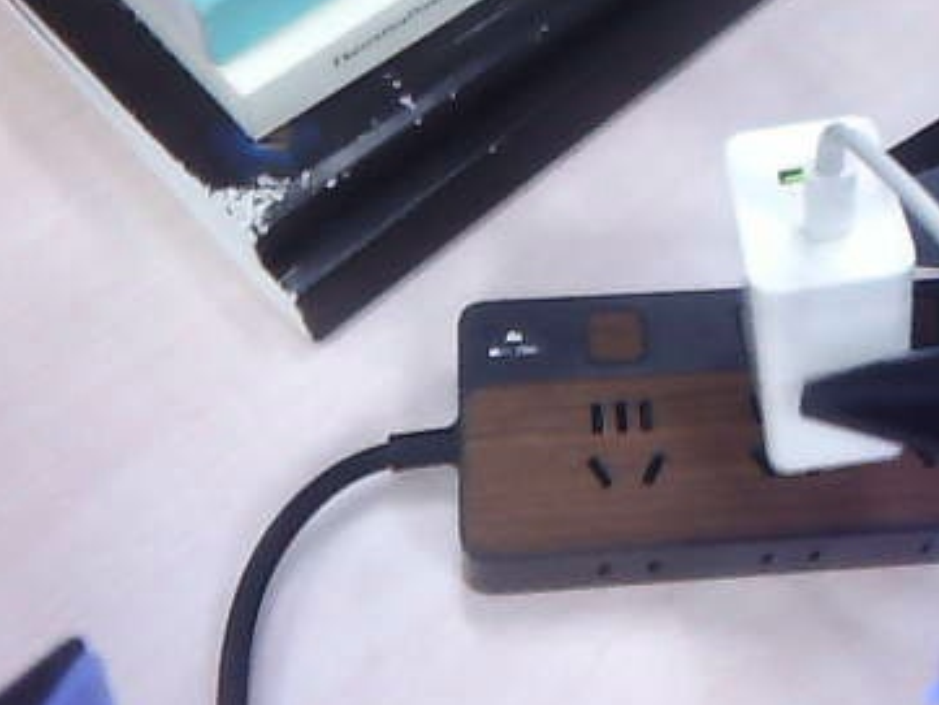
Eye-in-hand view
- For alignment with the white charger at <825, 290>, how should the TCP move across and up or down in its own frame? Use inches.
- Right 1.8 in / down 1.9 in.
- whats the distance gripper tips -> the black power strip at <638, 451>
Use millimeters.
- 212 mm.
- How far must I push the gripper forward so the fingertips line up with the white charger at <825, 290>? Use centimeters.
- 12.4 cm.
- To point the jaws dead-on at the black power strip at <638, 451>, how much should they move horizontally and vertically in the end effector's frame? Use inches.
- Right 0.4 in / down 5.1 in.
